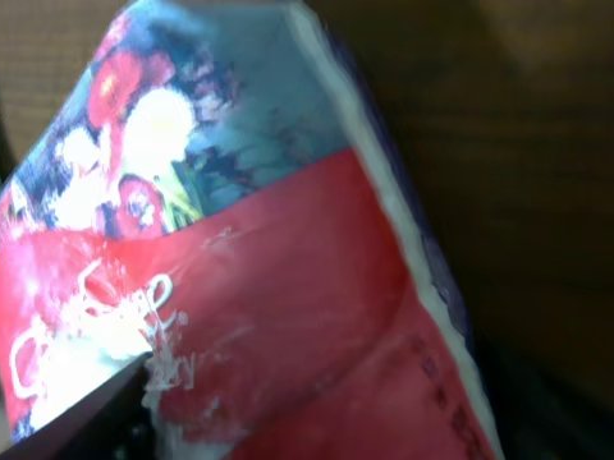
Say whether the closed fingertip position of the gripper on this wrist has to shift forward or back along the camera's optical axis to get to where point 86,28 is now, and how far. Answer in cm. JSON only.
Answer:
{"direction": "forward", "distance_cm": 6.6}

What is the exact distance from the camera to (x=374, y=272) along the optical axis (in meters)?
0.067

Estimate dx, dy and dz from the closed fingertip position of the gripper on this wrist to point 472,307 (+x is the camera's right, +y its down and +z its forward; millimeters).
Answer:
(37, -16, 1)

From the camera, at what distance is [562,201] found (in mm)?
83

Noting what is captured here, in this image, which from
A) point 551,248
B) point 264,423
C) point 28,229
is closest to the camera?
point 264,423

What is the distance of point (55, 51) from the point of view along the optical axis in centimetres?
17.6

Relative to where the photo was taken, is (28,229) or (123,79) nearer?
(123,79)

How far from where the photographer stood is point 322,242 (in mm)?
67

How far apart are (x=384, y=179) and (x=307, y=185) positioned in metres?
0.014

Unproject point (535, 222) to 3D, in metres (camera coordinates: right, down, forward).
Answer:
(0.048, -0.001, 0.086)

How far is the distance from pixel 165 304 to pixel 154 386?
0.018 metres

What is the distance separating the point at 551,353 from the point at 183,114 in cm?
9.0

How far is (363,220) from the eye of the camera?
69 mm

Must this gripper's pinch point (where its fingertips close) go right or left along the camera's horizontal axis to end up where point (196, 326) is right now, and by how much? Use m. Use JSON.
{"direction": "left", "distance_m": 0.019}

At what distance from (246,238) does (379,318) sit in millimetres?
25

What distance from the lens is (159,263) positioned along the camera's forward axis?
7.5 centimetres

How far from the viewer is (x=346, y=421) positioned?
0.206 ft

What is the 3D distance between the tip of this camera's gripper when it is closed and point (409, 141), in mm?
60

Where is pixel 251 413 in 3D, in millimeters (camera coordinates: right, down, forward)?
(-9, 29, 65)

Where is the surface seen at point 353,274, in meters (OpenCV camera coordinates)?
(0.007, 0.007, 0.066)

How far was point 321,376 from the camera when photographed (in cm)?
6.4

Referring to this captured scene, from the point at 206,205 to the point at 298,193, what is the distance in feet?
0.054

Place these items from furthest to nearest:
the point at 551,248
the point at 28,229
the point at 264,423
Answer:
the point at 28,229, the point at 551,248, the point at 264,423

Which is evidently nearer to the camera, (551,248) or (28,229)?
(551,248)

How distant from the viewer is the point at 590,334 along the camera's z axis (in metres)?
0.083
